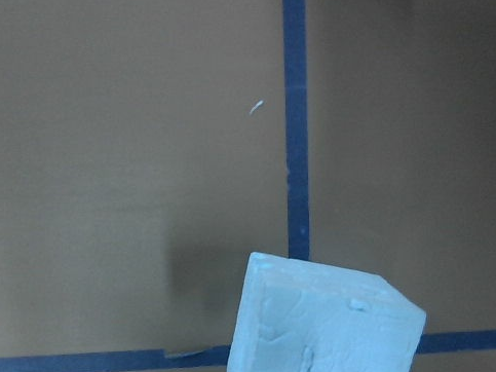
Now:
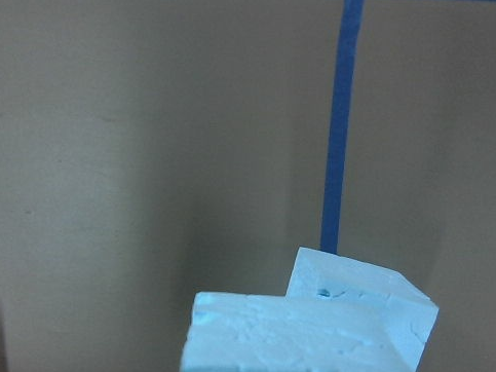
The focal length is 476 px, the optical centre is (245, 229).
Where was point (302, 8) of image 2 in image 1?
out of view
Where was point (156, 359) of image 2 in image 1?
out of view
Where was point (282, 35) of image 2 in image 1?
out of view
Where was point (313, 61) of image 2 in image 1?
out of view
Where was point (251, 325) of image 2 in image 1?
moved
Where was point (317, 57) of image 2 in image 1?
out of view
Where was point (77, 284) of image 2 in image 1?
out of view
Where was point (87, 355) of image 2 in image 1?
out of view
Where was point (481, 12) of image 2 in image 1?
out of view
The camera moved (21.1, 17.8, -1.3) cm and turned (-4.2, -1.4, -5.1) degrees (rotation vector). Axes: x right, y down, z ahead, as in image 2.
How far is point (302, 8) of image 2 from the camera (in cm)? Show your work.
Match in image 1: out of view, so can't triangulate
Depth: about 24.9 cm
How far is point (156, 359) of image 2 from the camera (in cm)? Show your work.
Match in image 1: out of view, so can't triangulate
Depth: about 29.1 cm
